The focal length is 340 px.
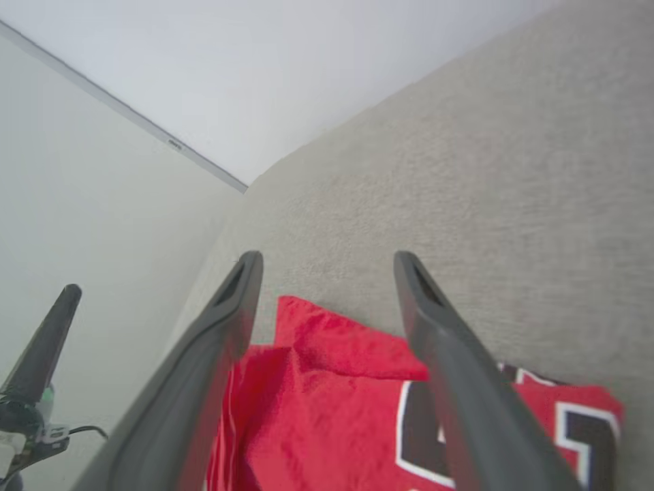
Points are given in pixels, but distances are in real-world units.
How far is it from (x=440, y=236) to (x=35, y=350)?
299 millimetres

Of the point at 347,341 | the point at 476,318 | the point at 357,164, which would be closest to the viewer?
the point at 476,318

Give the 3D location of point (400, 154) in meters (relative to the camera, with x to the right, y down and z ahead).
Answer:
(0.069, -0.086, 0.312)

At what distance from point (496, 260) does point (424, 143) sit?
0.483 ft

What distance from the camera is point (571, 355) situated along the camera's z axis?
0.466 ft

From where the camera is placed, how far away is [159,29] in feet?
2.197

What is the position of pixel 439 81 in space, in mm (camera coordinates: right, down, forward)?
(117, -170, 341)

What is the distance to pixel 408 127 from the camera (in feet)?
1.082

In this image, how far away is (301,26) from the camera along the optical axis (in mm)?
555

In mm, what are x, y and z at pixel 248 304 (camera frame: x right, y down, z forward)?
(-21, 16, 90)

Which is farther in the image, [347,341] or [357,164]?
[357,164]

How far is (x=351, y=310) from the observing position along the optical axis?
0.834 ft

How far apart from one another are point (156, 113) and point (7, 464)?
96.5 centimetres

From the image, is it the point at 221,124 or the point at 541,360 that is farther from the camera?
the point at 221,124

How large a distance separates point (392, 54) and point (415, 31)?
53mm

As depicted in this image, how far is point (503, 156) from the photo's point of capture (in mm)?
222

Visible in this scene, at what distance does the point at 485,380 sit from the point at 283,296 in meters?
0.225

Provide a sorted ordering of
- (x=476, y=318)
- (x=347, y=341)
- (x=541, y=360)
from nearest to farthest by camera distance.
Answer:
(x=541, y=360), (x=476, y=318), (x=347, y=341)

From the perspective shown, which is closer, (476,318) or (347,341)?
(476,318)

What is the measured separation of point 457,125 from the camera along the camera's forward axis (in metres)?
0.275

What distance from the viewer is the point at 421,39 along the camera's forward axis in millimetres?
504

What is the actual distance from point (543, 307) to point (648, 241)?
0.051 metres

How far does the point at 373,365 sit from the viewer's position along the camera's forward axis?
20.3 centimetres
